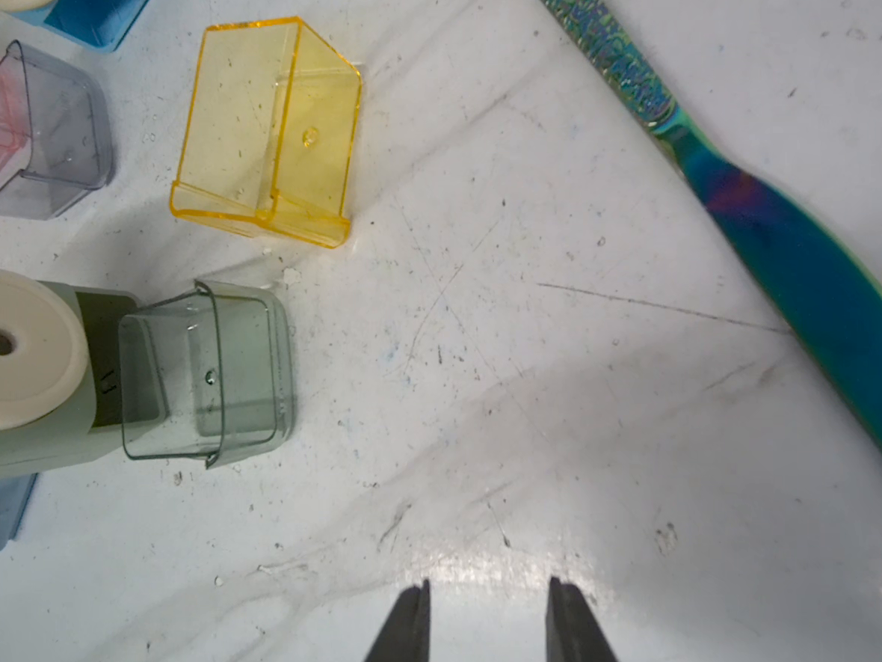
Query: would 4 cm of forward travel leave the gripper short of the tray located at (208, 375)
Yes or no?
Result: Yes
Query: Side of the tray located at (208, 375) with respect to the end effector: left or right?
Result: left
